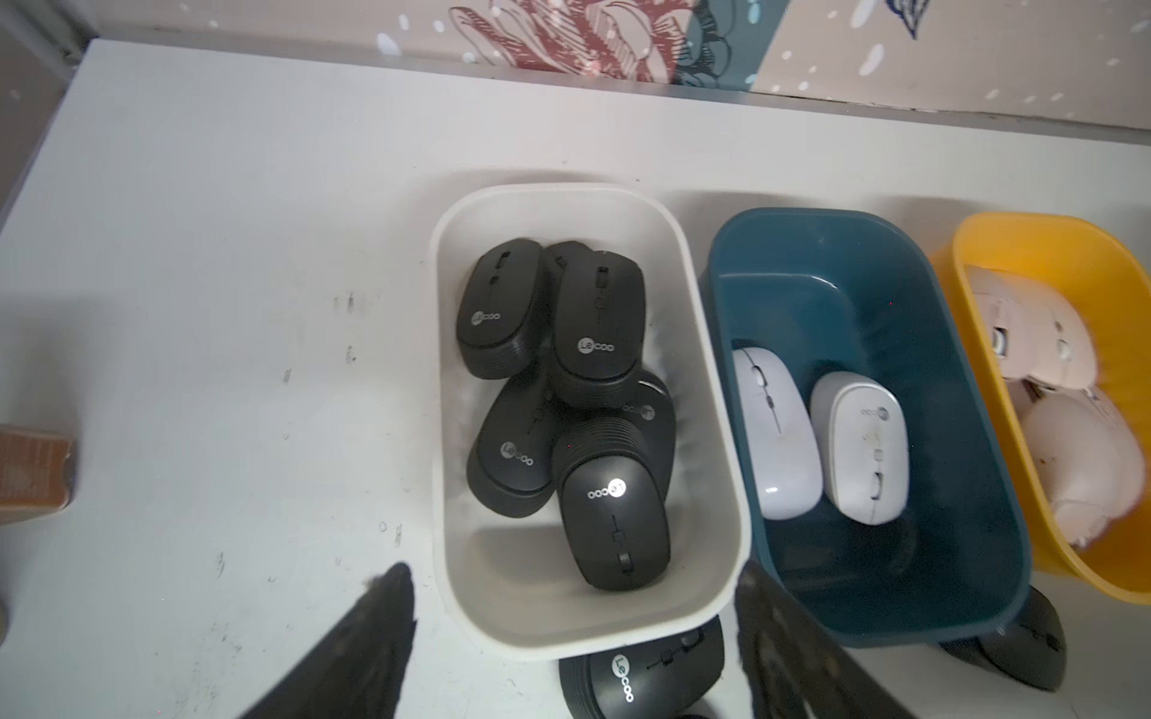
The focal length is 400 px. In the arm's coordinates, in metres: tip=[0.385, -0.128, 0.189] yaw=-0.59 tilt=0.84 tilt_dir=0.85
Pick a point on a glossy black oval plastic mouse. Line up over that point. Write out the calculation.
Glossy black oval plastic mouse: at (601, 303)
Going straight down, the gripper lands at: (534, 540)
Gap right in the picture: about 0.034 m
Gap up in the picture: about 0.127 m
Picture right, in the arm's axes = (cos(yaw), sin(yaw)) = (cos(-0.59), sin(-0.59)) = (0.831, -0.556)
Picture up, in the arm's axes = (-sin(yaw), cos(yaw)) = (0.556, 0.831)
Move = gap right * picture right + gap up * picture up = 0.034 * (0.831, -0.556) + 0.127 * (0.556, 0.831) = (0.099, 0.087) m
Target = tip + move = (0.385, -0.128) + (0.099, 0.087) = (0.484, -0.041) m
Length of the move = sqrt(0.099^2 + 0.087^2) = 0.132 m
Already lined up (within 0.02 m)? 0.132 >= 0.02, so no
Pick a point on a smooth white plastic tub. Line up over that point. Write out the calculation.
Smooth white plastic tub: at (529, 630)
Going straight down, the gripper lands at: (534, 540)
Gap right in the picture: about -0.004 m
Gap up in the picture: about -0.035 m
Picture right, in the arm's axes = (cos(yaw), sin(yaw)) = (cos(-0.59), sin(-0.59)) = (0.831, -0.556)
Picture up, in the arm's axes = (-sin(yaw), cos(yaw)) = (0.556, 0.831)
Move = gap right * picture right + gap up * picture up = -0.004 * (0.831, -0.556) + (-0.035) * (0.556, 0.831) = (-0.023, -0.027) m
Target = tip + move = (0.385, -0.128) + (-0.023, -0.027) = (0.362, -0.155) m
Length of the move = sqrt((-0.023)^2 + (-0.027)^2) = 0.035 m
Already lined up (within 0.02 m)? 0.035 >= 0.02, so no
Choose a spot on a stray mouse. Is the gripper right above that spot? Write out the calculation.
Stray mouse: at (777, 423)
Going straight down, the gripper lands at: (534, 540)
Gap right in the picture: about 0.160 m
Gap up in the picture: about 0.067 m
Picture right, in the arm's axes = (cos(yaw), sin(yaw)) = (cos(-0.59), sin(-0.59)) = (0.831, -0.556)
Picture up, in the arm's axes = (-sin(yaw), cos(yaw)) = (0.556, 0.831)
Move = gap right * picture right + gap up * picture up = 0.160 * (0.831, -0.556) + 0.067 * (0.556, 0.831) = (0.170, -0.033) m
Target = tip + move = (0.385, -0.128) + (0.170, -0.033) = (0.555, -0.161) m
Length of the move = sqrt(0.170^2 + (-0.033)^2) = 0.173 m
Lined up (within 0.02 m)? 0.173 >= 0.02, so no
